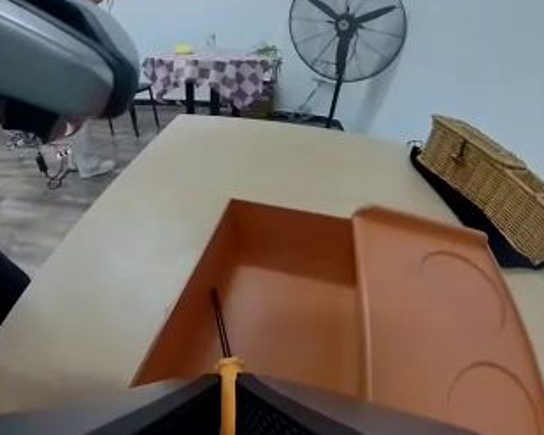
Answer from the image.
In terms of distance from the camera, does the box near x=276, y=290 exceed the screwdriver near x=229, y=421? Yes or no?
Yes.
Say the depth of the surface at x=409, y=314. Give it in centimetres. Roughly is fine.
Roughly 16 cm from the viewpoint.
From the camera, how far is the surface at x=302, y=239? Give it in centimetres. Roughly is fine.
Looks like 26 cm.
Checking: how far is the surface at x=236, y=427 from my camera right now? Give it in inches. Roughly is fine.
I'd say 3 in.
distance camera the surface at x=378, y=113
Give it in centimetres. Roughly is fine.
The depth is 193 cm.
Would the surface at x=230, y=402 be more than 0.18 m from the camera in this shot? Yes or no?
No.
